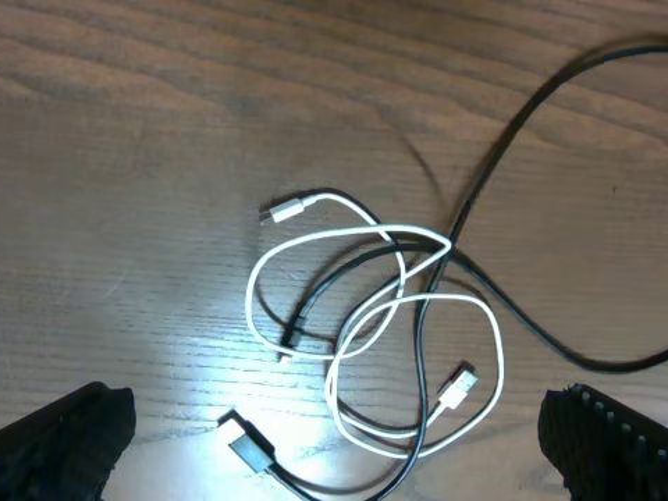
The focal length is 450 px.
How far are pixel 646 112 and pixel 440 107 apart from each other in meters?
0.127

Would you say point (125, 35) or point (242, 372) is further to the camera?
point (242, 372)

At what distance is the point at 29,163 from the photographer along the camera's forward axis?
22.2 centimetres

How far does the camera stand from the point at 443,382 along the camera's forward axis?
0.930ft

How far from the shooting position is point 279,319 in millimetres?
259

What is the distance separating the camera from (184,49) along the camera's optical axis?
0.220 metres

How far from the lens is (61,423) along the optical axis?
77 millimetres

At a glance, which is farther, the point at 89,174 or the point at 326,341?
the point at 326,341

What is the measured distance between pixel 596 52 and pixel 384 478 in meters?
0.287

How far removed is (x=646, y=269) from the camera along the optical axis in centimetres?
28.5

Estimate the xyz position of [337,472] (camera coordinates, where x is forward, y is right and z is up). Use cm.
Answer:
(28.8, 0.2, -14.2)

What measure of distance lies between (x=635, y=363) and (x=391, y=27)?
269 millimetres

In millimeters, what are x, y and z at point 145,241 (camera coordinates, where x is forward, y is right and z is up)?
(239, -99, 5)

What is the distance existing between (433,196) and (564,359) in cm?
14.4

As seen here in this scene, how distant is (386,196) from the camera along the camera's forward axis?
25.1cm

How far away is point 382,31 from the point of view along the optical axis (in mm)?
231

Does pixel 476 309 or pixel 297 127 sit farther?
pixel 476 309

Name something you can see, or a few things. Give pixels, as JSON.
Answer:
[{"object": "white cable", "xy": [251, 295]}]
